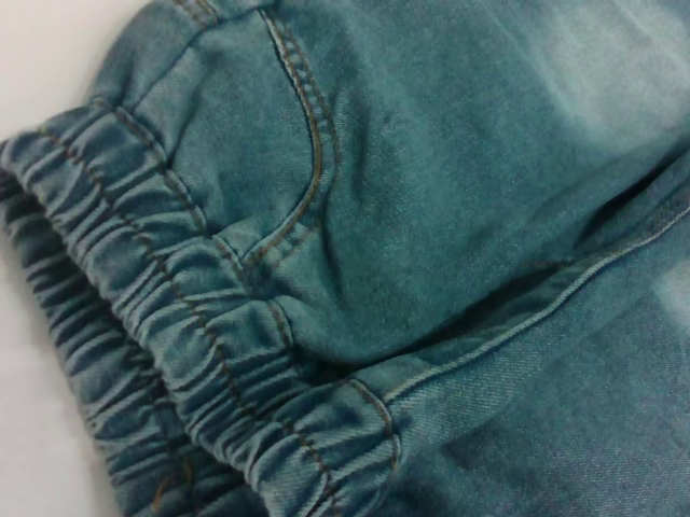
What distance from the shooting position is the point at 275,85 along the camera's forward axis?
0.804 feet

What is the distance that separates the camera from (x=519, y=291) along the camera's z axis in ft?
0.854

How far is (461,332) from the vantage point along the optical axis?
0.789 ft

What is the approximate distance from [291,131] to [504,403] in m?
0.121

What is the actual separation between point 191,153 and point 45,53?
0.185ft

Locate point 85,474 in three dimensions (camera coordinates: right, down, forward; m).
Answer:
(-0.069, 0.058, 0.182)

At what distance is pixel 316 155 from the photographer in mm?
245

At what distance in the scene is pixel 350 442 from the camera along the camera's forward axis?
18.6 centimetres

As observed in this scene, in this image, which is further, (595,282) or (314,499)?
(595,282)

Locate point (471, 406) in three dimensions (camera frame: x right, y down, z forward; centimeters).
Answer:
(4.2, 4.5, 20.6)

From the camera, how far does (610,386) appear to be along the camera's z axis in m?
0.275

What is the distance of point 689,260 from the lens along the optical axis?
12.85 inches

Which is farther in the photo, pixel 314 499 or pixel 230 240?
pixel 230 240

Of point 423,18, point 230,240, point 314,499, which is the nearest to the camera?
point 314,499

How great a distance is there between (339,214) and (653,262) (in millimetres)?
134

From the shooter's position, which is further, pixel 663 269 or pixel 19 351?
pixel 663 269

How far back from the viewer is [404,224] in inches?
9.71

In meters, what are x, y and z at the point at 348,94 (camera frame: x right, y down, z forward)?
(0.004, -0.066, 0.260)

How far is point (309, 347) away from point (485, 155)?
0.429ft

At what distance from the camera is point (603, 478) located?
248mm

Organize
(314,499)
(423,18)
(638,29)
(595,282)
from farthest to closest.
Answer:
(638,29) → (423,18) → (595,282) → (314,499)

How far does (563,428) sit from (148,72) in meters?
0.199

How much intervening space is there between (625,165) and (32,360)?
0.875ft
